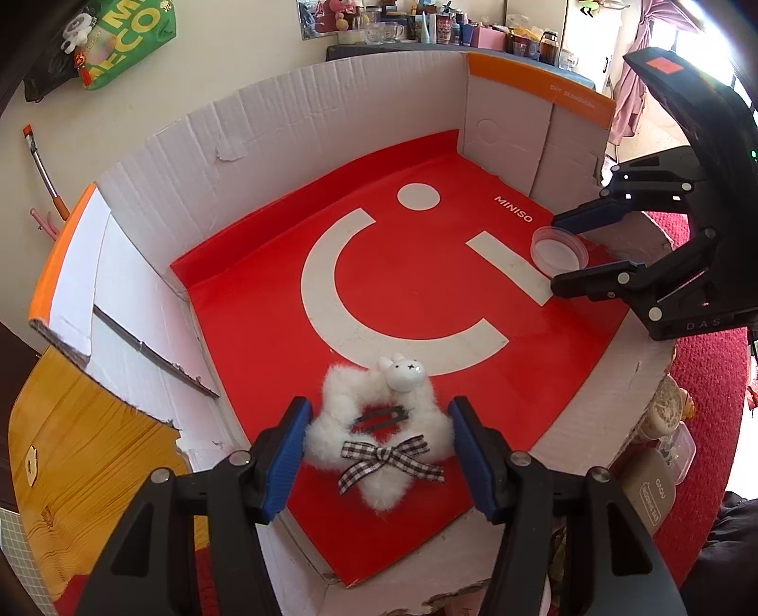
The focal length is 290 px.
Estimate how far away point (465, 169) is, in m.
0.218
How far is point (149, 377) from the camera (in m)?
0.083
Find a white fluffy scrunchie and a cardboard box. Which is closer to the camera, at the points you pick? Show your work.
White fluffy scrunchie: at (401, 381), depth: about 11.1 cm
Cardboard box: at (491, 101), depth: about 16.9 cm
Depths: 11.1 < 16.9
Closer: white fluffy scrunchie
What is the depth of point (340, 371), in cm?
12.4
